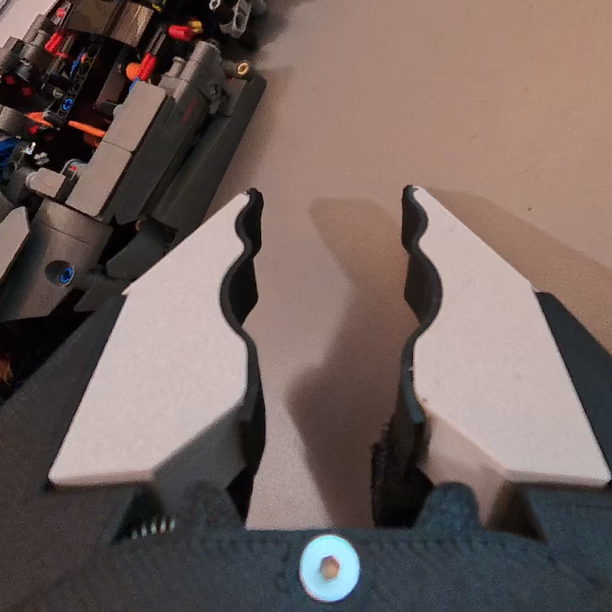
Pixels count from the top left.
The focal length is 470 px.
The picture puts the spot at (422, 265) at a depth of 3.9 inches.
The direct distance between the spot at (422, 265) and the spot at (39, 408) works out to 2.9 inches.
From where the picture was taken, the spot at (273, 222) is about 6.8 inches away.
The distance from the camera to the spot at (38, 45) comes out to 8.2 inches.
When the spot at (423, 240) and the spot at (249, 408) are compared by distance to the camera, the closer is the spot at (249, 408).
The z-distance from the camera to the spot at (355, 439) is 5.8 inches.
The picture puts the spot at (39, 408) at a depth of 3.0 inches.
